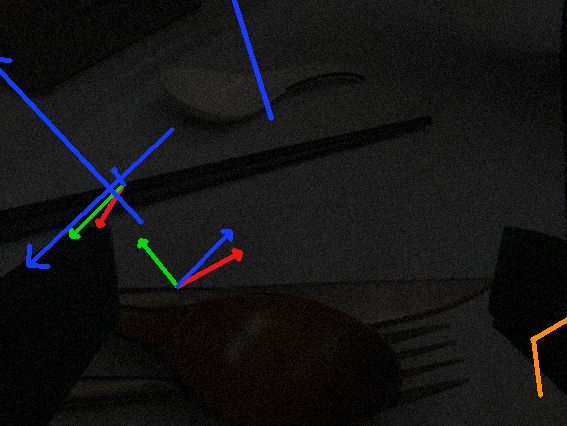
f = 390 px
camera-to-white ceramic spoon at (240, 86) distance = 20.6 cm
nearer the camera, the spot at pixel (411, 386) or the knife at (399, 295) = the spot at pixel (411, 386)
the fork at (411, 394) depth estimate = 12.7 cm
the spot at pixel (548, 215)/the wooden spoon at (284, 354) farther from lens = the spot at pixel (548, 215)
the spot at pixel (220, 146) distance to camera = 19.0 cm
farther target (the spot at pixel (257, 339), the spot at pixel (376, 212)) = the spot at pixel (376, 212)
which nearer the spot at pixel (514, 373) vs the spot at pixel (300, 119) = the spot at pixel (514, 373)
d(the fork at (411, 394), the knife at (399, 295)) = 3.6 cm
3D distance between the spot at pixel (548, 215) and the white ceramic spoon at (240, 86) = 17.3 cm
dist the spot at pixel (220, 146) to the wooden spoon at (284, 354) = 11.1 cm
